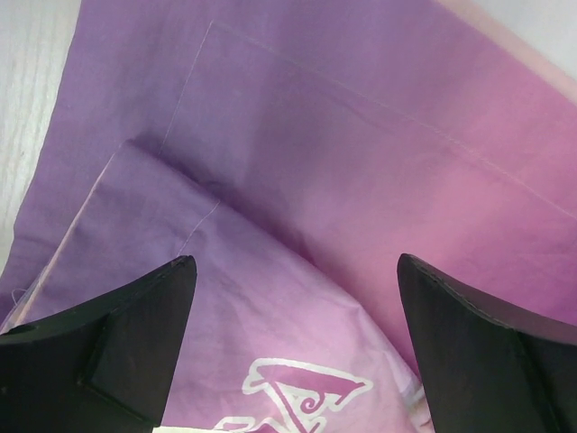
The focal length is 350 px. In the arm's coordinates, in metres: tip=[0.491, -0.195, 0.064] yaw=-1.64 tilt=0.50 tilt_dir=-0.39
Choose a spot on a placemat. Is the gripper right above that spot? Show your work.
Placemat: at (361, 162)
Going straight down, the gripper lands at: (283, 225)
Error right in the image ≈ 0.040 m
Error up in the image ≈ 0.032 m
Image right, in the arm's axes = (cos(yaw), sin(yaw)) = (cos(-1.64), sin(-1.64)) = (-0.069, -0.998)
Image up, in the arm's axes = (-sin(yaw), cos(yaw)) = (0.998, -0.069)
Move = error right × image right + error up × image up = 0.040 × (-0.069, -0.998) + 0.032 × (0.998, -0.069) = (0.029, -0.042) m
Goal = tip + move = (0.491, -0.195) + (0.029, -0.042) = (0.520, -0.237) m
Length of the move = √(0.029² + (-0.042)²) = 0.051 m
Lined up (within 0.02 m)? 0.051 ≥ 0.02, so no
